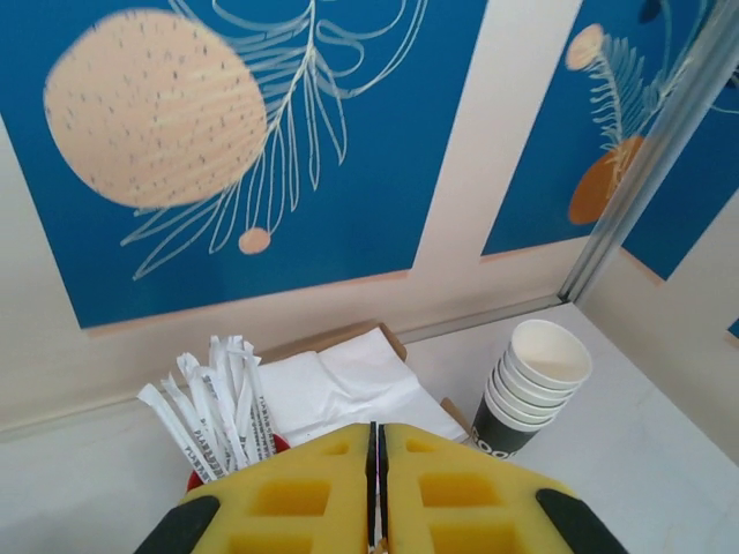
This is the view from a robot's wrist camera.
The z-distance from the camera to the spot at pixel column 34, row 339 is 18.6 inches.
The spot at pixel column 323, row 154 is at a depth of 18.7 inches.
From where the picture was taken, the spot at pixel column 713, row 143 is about 25.7 inches away.
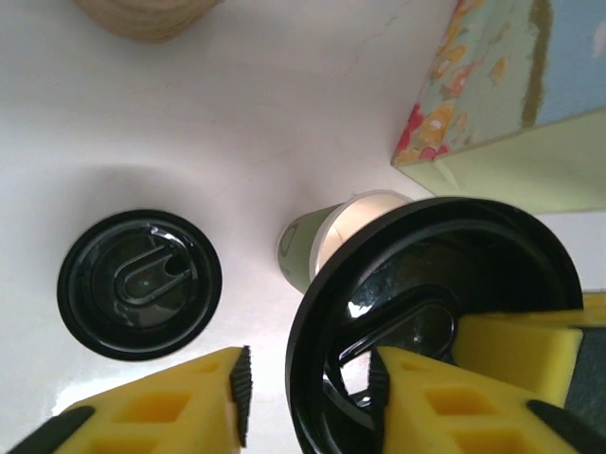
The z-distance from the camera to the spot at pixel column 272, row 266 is 12.1 inches.
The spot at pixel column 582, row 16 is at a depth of 8.5 inches.
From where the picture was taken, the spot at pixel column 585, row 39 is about 8.2 inches away.
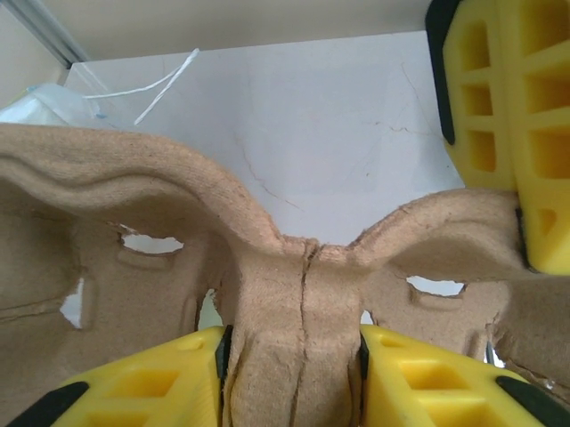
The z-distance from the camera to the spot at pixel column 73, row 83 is 27.0 inches.
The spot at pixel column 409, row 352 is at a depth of 2.9 inches.
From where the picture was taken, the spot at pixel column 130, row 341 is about 4.2 inches away.
